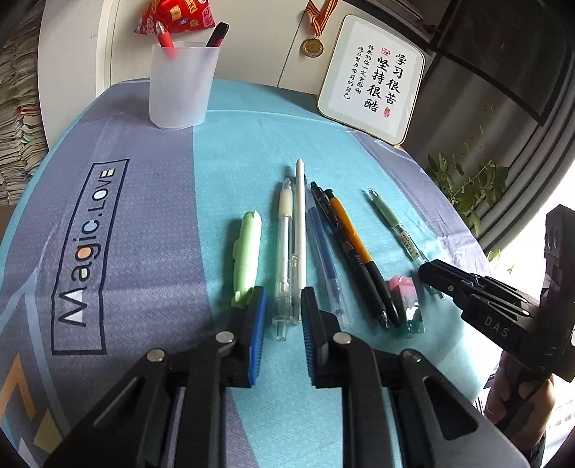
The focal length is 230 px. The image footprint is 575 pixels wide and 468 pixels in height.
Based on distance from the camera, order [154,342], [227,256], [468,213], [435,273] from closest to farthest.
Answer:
[154,342], [227,256], [435,273], [468,213]

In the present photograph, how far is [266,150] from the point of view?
0.229 meters

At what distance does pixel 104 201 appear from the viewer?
127 millimetres

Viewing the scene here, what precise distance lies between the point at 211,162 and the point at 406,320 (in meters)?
0.203

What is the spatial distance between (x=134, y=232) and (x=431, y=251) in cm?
26.9

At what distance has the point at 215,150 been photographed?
7.99 inches

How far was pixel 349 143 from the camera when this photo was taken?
1.033 ft

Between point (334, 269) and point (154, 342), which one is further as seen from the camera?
point (334, 269)

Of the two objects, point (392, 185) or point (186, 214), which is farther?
point (392, 185)

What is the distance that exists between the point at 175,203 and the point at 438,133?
0.920 m

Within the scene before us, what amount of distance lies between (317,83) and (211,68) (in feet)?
1.822

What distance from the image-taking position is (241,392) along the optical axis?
0.295ft

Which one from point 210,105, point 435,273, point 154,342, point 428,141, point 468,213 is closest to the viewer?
point 154,342

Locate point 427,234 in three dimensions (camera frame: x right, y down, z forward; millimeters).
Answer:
(162, 0, 229)

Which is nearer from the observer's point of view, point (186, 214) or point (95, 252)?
point (95, 252)

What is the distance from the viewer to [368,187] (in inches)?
9.74

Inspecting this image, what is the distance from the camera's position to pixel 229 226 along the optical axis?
15.2 cm

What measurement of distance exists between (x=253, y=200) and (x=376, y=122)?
1.078ft

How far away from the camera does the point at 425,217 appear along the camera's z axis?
10.03 inches

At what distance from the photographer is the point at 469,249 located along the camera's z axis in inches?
9.90

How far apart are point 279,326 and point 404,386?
7.6 cm

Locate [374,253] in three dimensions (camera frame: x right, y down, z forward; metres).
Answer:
(0.073, 0.016, 0.181)

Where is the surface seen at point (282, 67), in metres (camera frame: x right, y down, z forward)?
(-0.014, -0.489, 0.542)
